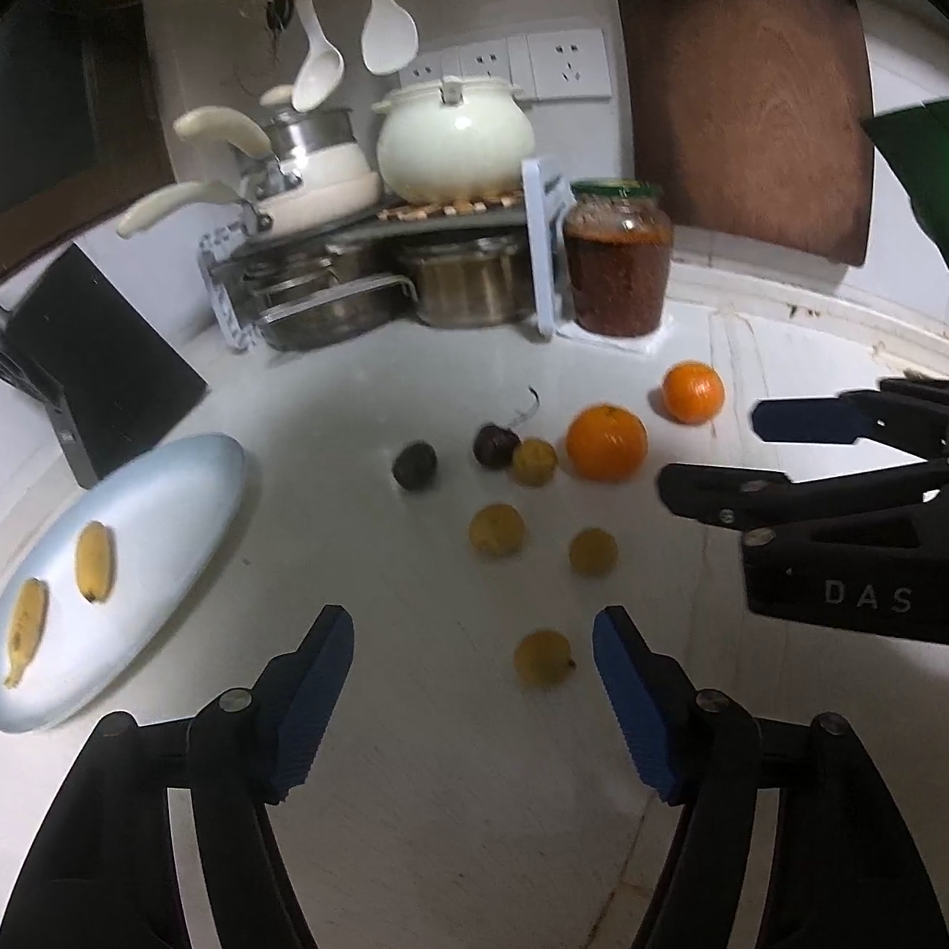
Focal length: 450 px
is a 50 millimetres opening between the fingers wide enough for the small tan round fruit at x=496, y=530? Yes or no? Yes.
Answer right or left: where is the black knife block at x=113, y=388 relative to the small tan round fruit at x=496, y=530 in the photo? Left.
